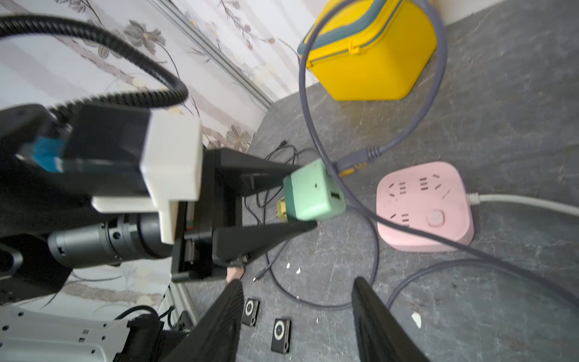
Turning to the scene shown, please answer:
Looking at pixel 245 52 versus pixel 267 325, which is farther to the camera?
pixel 245 52

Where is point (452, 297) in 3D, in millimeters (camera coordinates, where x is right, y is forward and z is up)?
(163, 209, -117)

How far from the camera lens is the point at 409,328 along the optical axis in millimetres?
221

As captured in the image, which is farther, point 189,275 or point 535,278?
point 535,278

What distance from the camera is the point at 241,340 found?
37.9 centimetres

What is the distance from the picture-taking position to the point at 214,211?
0.148 metres

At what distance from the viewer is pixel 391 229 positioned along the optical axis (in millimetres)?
251

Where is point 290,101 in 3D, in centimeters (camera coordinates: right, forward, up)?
(-1.2, 74.1, 25.3)

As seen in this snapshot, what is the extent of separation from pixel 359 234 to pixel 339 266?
0.178 ft

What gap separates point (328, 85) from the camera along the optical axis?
0.478 metres

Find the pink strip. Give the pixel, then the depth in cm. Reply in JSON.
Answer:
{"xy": [423, 203], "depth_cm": 24.0}

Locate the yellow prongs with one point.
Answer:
(280, 208)

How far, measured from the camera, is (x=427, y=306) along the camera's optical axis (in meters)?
0.219

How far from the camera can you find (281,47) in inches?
25.64

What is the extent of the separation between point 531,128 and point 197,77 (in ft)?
2.822

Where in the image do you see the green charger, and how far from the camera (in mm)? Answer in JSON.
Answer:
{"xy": [308, 195], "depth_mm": 149}

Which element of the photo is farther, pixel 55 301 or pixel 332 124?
pixel 55 301

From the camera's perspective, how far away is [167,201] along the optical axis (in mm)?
96

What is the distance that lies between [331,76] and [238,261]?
1.344ft

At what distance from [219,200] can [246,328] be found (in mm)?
338
